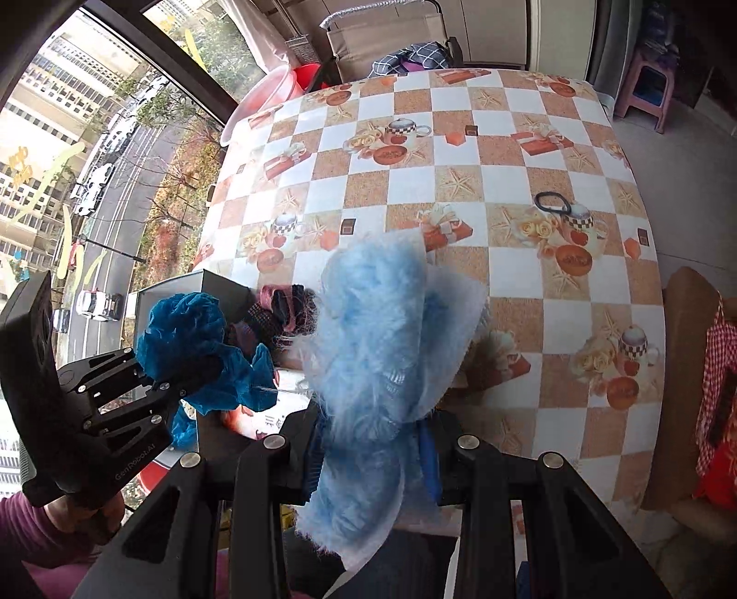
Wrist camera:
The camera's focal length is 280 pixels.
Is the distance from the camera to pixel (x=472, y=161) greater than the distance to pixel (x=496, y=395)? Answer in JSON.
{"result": true}
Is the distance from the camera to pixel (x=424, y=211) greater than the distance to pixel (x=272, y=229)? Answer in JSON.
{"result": false}
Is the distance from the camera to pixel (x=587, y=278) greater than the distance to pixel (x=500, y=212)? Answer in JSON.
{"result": false}
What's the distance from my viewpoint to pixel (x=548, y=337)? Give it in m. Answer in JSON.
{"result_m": 0.274}
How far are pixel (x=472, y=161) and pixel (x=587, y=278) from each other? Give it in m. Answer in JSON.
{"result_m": 0.216}
